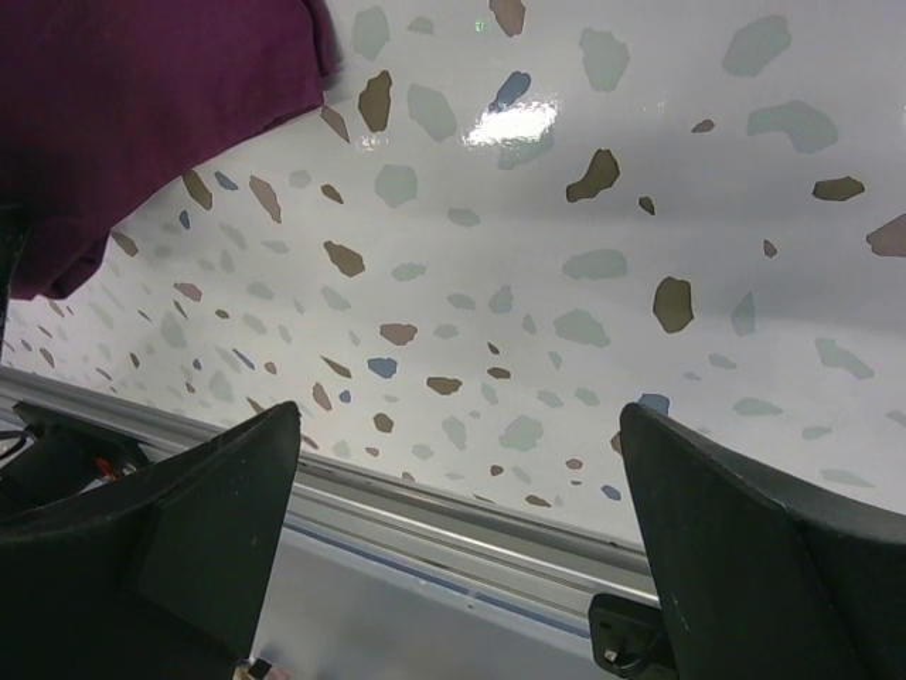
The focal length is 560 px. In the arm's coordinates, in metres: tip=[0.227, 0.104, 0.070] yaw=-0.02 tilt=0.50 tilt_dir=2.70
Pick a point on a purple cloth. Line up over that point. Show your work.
Purple cloth: pixel (128, 92)
Going straight down, the gripper lands at: (544, 294)
Gap right in the picture: about -0.166 m
Gap up in the picture: about 0.053 m
Picture right, in the arm's axes = (cos(yaw), sin(yaw)) = (cos(-0.02), sin(-0.02)) = (1.000, -0.020)
Picture up, in the arm's axes = (-sin(yaw), cos(yaw)) = (0.020, 1.000)
Move = gap right * picture right + gap up * picture up = -0.166 * (1.000, -0.020) + 0.053 * (0.020, 1.000) = (-0.165, 0.056) m
Target = tip + move = (0.227, 0.104) + (-0.165, 0.056) = (0.062, 0.160) m
Distance to move = sqrt((-0.165)^2 + 0.056^2) = 0.174 m
Already lined up (within 0.02 m)? 0.174 >= 0.02, so no
